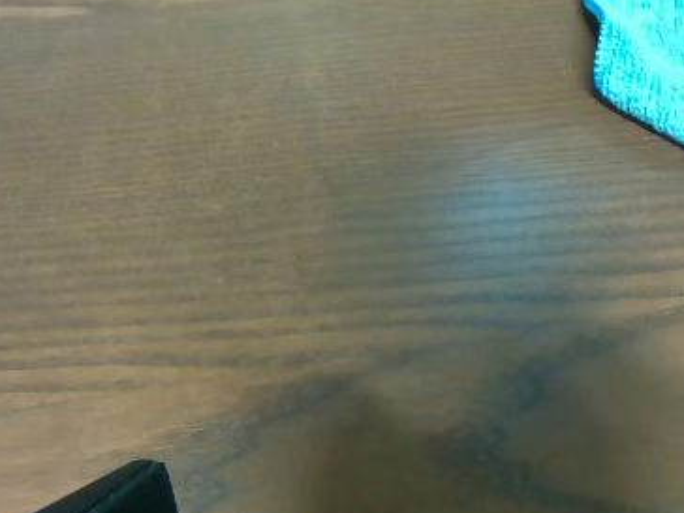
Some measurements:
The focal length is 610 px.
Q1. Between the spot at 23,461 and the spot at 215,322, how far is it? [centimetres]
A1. 6.9 cm.

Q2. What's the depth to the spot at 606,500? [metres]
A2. 0.168 m.

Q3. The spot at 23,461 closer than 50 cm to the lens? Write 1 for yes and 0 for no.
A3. 1

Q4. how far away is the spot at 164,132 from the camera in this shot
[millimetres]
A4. 258 mm.

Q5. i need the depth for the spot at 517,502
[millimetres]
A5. 172 mm.

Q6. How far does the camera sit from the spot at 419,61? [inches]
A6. 10.2 in.

